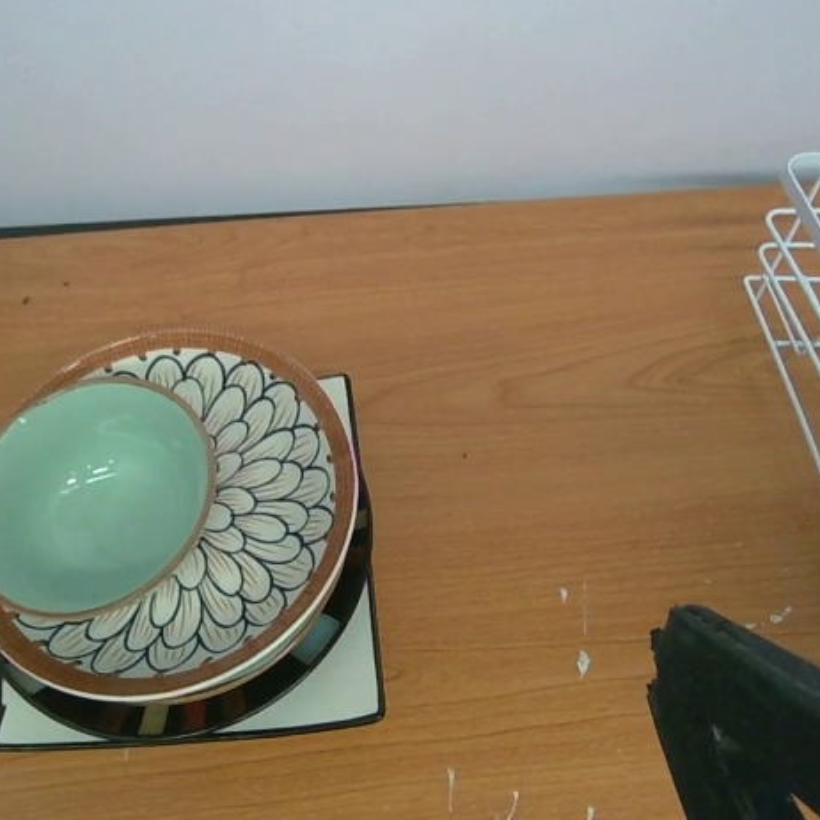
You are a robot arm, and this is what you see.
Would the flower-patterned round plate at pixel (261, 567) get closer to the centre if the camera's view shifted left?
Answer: yes
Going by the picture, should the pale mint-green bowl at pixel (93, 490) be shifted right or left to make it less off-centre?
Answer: right
